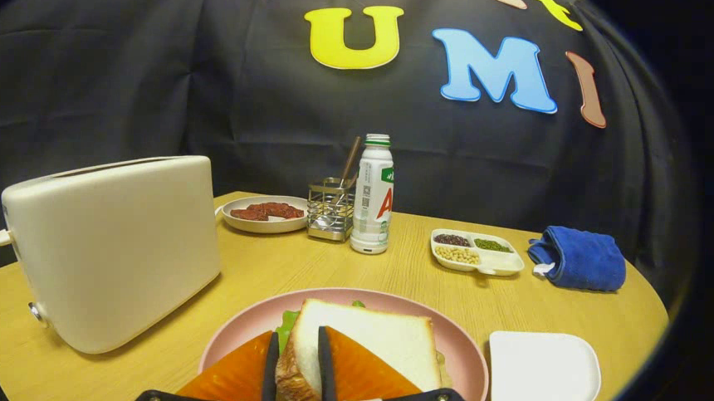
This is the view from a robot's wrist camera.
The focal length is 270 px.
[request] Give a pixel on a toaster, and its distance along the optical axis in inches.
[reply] <114, 248>, 5.5 inches
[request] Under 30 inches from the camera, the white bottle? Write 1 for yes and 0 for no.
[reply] 1
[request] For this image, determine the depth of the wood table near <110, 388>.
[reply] It's 3.4 inches away.
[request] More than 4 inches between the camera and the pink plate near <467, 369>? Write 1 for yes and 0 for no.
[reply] 1
